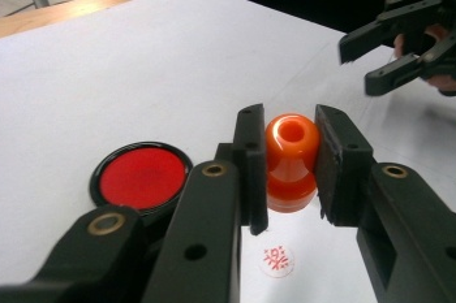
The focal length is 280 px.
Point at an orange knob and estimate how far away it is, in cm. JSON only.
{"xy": [291, 130], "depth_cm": 10.4}
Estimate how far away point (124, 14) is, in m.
0.397
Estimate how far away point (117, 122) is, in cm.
24.6
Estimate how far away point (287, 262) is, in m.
0.181
